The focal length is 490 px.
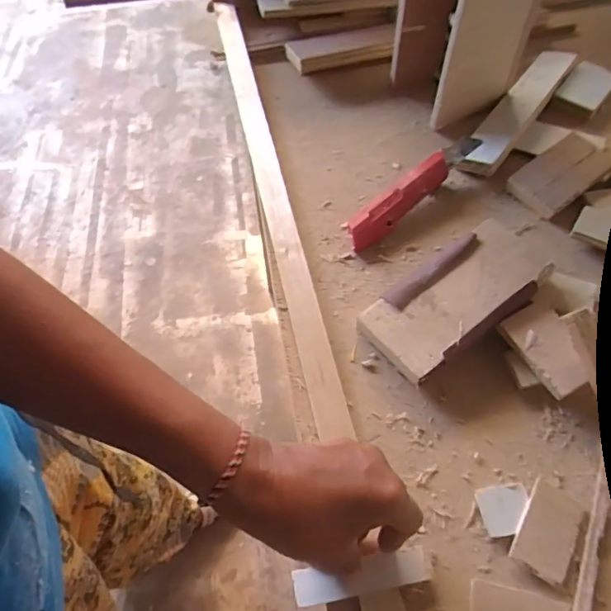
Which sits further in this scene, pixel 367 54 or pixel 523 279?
pixel 367 54

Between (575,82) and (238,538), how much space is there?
101.1 centimetres

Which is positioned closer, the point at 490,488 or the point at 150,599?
the point at 490,488

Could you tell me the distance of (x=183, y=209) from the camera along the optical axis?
1589mm

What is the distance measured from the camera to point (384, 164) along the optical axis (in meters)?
0.499

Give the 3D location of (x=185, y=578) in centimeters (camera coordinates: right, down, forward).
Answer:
(-25.1, 57.0, 103.2)

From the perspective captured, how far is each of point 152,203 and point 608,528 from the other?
5.107 feet

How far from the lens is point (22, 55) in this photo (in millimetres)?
2105

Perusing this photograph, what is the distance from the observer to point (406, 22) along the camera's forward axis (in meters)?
0.504

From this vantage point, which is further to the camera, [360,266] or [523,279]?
[360,266]

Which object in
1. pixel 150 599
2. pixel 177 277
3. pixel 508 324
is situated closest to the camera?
pixel 508 324

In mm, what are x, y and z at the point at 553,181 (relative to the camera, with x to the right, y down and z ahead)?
(229, -115, 457)

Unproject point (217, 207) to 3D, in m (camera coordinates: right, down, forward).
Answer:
(-0.281, -0.313, 1.581)

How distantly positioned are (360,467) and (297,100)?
42.9 centimetres

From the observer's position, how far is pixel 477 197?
0.476 m

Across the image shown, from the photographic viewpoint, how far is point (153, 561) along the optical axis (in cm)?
92.6

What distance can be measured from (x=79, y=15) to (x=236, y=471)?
8.341 ft

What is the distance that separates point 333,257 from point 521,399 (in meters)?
0.192

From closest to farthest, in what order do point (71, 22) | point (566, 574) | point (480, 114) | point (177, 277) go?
point (566, 574), point (480, 114), point (177, 277), point (71, 22)

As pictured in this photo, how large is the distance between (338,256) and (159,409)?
0.815 ft

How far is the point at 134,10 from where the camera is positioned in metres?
2.107

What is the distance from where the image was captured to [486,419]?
0.358 meters

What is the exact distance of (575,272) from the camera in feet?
1.374
